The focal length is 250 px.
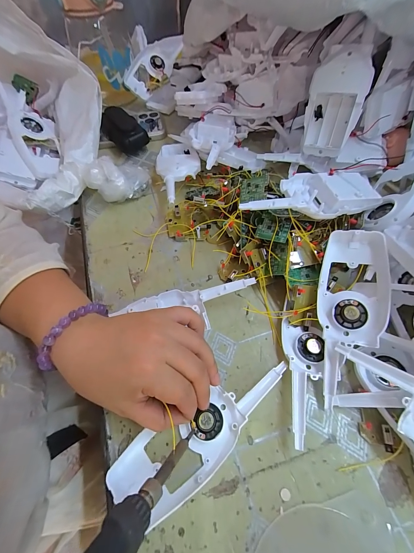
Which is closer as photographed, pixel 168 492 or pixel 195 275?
pixel 168 492

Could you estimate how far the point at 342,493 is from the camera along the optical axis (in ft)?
0.63

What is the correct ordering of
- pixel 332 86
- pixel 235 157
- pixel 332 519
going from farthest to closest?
pixel 235 157, pixel 332 86, pixel 332 519

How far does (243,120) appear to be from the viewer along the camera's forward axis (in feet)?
1.34

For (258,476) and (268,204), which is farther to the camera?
(268,204)

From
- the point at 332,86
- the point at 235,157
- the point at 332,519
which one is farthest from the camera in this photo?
the point at 235,157

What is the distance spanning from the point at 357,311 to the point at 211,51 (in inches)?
19.34

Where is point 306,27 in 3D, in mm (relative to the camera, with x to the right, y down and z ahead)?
(105, -262, 258)

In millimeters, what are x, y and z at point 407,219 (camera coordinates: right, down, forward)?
(208, -59, 254)

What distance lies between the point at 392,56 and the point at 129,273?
0.39m

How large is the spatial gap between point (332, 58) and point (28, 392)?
46.7 cm

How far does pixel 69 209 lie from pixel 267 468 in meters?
0.40

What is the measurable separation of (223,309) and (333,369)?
0.12 m

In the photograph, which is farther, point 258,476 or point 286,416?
point 286,416

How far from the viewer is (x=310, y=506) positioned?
0.618 feet

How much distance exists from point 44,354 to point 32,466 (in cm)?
9.8

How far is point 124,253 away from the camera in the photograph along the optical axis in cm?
31.3

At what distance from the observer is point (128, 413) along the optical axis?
0.601 ft

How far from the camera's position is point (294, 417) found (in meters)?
0.21

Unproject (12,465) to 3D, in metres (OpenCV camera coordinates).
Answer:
(-0.150, 0.146, 0.189)

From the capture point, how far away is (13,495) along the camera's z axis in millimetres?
182

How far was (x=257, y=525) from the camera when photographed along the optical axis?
184 millimetres

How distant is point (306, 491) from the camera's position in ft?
0.64
